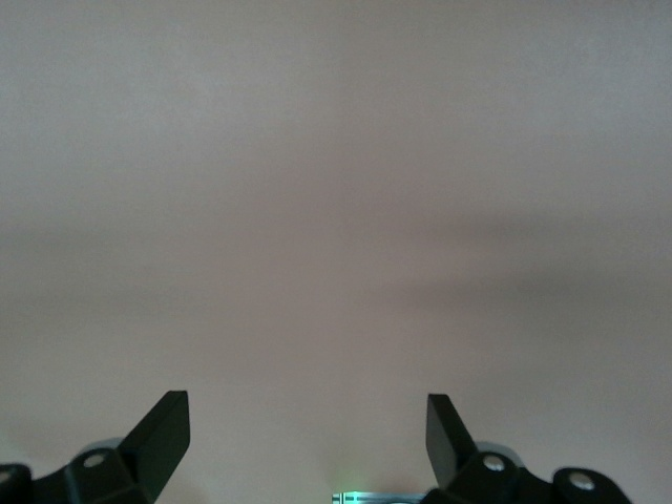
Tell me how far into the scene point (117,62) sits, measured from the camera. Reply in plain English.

Seen from the camera, point (117,62) lies at a depth of 49.2 centimeters.

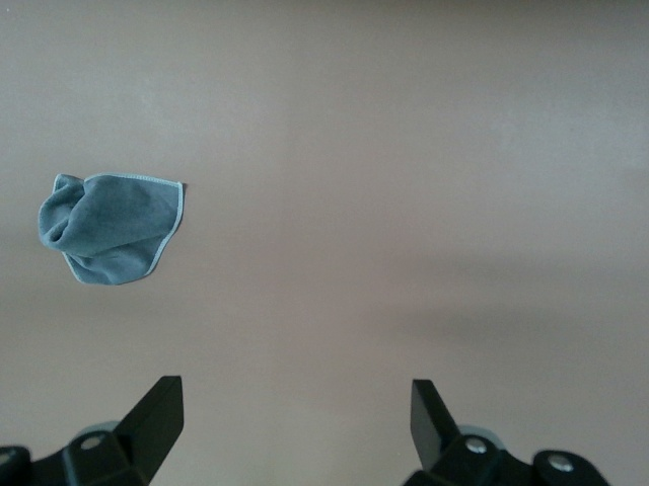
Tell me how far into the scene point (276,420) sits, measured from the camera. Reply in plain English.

Seen from the camera, point (276,420) lies at a depth of 61.3 centimeters.

